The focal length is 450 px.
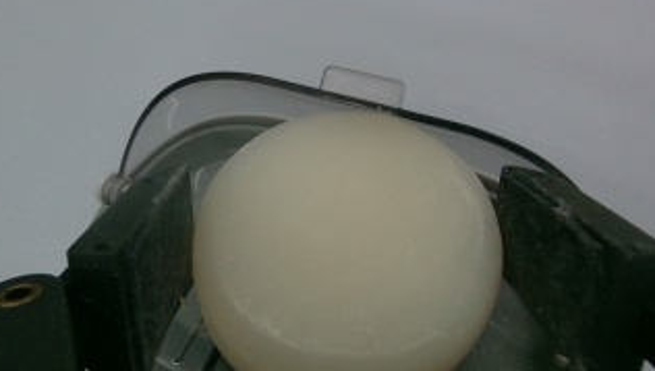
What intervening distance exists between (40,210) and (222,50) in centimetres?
10.6

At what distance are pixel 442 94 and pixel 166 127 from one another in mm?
114

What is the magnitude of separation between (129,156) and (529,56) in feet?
0.506

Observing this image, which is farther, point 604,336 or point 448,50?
point 448,50

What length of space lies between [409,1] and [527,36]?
5.3cm

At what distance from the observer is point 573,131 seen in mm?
166

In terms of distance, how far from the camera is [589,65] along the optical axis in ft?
0.576

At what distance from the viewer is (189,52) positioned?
0.688ft

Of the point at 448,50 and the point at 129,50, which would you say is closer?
the point at 448,50

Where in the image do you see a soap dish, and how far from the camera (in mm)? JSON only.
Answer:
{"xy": [181, 127], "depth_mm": 106}

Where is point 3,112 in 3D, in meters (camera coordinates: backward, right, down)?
(-0.213, -0.160, -0.036)

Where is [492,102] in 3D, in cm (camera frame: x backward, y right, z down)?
(-17.5, 6.3, -3.2)

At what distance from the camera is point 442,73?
0.606 feet

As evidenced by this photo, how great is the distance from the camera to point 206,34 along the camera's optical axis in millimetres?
213

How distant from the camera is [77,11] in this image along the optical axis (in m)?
0.236

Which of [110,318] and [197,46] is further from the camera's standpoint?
[197,46]

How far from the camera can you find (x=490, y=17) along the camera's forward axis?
0.630 ft

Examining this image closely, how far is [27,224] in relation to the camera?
0.184 meters
